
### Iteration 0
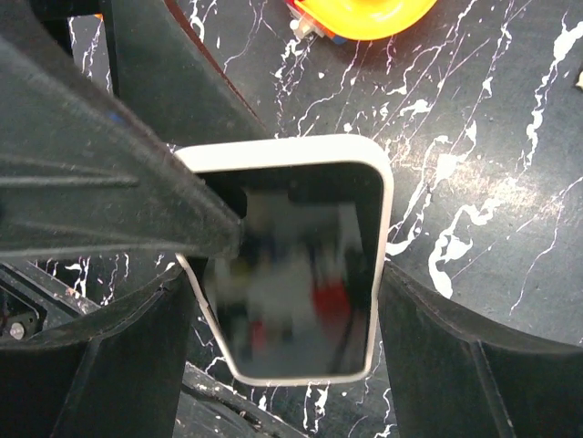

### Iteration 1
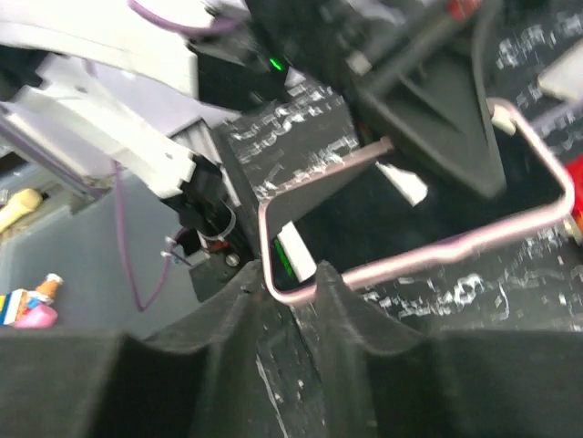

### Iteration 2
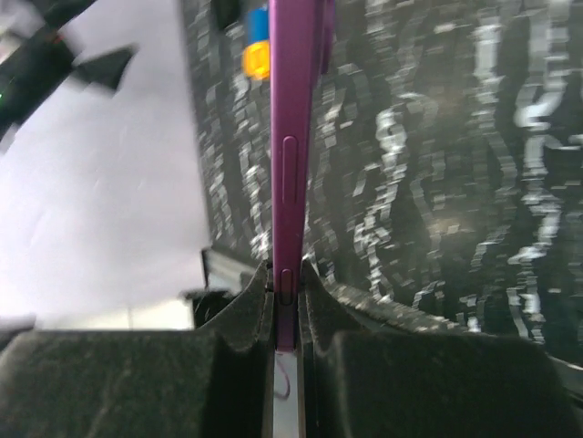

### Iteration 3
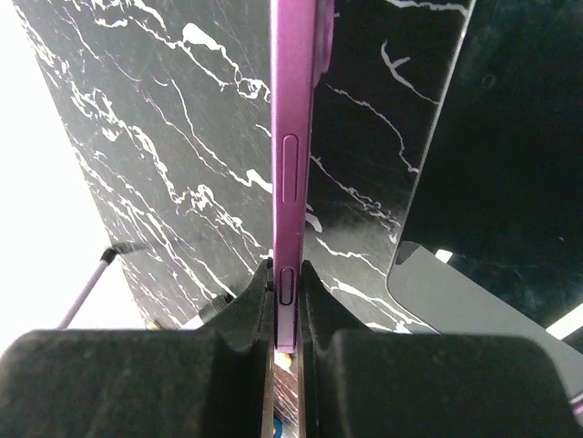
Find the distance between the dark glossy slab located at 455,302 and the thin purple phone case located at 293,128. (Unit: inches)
3.9 in
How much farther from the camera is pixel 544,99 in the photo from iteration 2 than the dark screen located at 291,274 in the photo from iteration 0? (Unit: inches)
4.1 in
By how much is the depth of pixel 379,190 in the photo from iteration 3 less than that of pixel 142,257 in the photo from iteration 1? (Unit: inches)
19.9 in
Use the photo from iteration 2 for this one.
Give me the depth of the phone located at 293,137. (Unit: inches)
3.2 in
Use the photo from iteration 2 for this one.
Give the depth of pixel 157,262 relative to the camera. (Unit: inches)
31.9 in
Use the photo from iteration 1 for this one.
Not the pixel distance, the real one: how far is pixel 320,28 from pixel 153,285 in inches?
19.5 in
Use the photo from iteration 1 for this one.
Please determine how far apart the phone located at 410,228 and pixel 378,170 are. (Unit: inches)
1.7 in
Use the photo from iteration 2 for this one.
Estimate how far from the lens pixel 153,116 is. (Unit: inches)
30.4 in
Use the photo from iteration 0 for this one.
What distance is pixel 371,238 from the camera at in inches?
4.7 in
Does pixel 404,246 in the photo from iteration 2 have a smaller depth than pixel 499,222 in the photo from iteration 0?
nope
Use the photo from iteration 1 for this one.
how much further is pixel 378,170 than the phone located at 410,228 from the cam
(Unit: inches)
1.1 in
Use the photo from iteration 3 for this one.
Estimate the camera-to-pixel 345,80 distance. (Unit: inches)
4.8 in
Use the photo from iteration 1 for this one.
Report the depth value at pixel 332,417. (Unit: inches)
3.4 in
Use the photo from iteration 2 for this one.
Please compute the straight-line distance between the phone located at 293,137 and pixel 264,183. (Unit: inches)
19.3 in
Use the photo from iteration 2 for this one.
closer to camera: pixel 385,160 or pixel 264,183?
pixel 385,160
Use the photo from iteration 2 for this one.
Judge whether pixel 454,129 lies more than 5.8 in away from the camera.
yep
